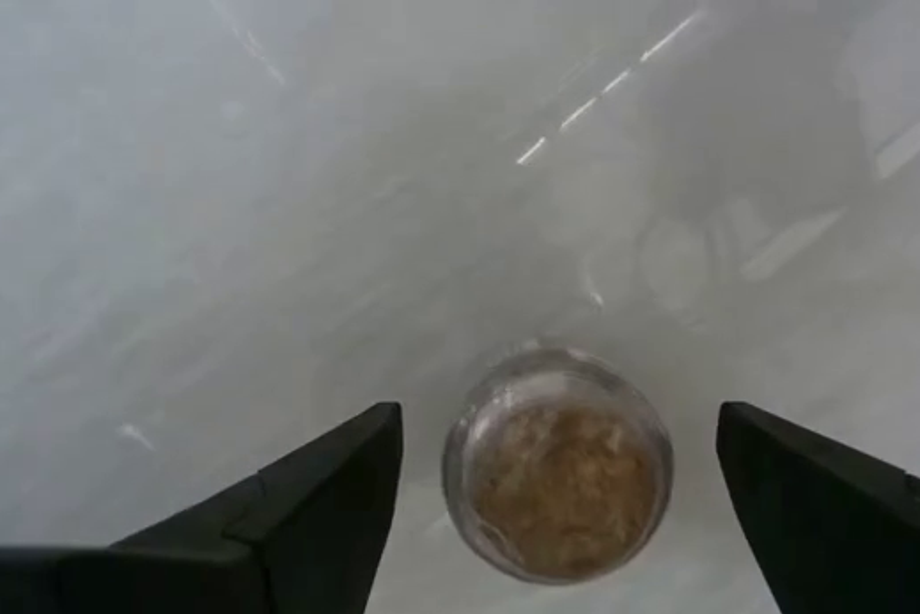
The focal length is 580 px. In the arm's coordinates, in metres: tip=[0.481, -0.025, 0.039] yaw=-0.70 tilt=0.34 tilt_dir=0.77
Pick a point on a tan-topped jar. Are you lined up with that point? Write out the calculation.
Tan-topped jar: pixel (557, 465)
Where the gripper would land: (563, 425)
Error right in the picture ≈ -0.003 m
Error up in the picture ≈ -0.004 m
Picture right, in the arm's axes = (cos(yaw), sin(yaw)) = (cos(-0.70), sin(-0.70)) = (0.765, -0.644)
Picture up, in the arm's axes = (-sin(yaw), cos(yaw)) = (0.644, 0.765)
Move = error right × picture right + error up × picture up = -0.003 × (0.765, -0.644) + (-0.004) × (0.644, 0.765) = (-0.005, -0.001) m
New position = tip + move = (0.481, -0.025) + (-0.005, -0.001) = (0.476, -0.026) m
Distance to move = √((-0.005)² + (-0.001)²) = 0.005 m
Lined up (within 0.02 m)? 0.005 < 0.02, so yes
